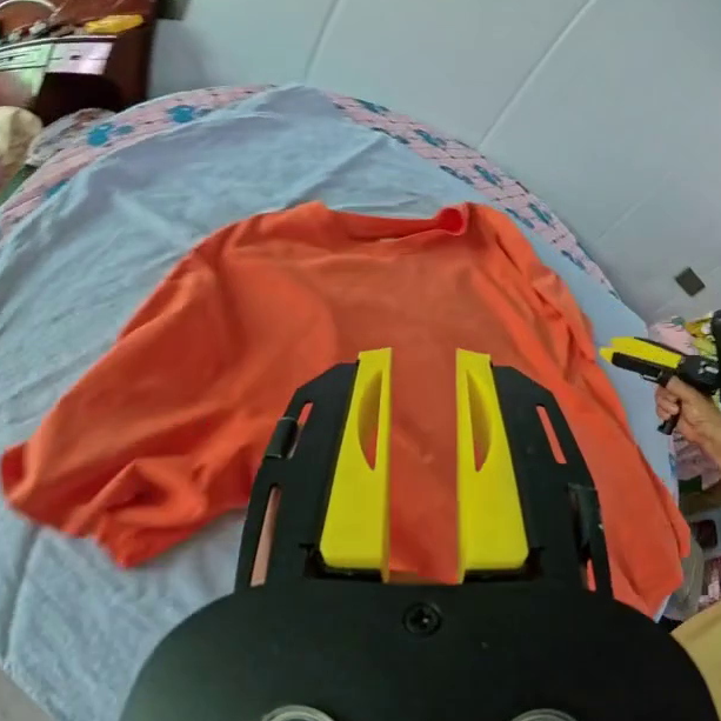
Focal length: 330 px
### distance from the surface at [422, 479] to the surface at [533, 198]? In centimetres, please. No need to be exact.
~111 centimetres

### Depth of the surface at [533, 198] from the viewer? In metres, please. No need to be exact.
Maybe 1.01 metres.

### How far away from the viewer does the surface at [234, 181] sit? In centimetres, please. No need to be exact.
52 centimetres or so.

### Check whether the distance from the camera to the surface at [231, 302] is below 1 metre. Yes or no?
Yes

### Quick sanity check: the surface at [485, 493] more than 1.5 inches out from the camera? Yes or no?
Yes

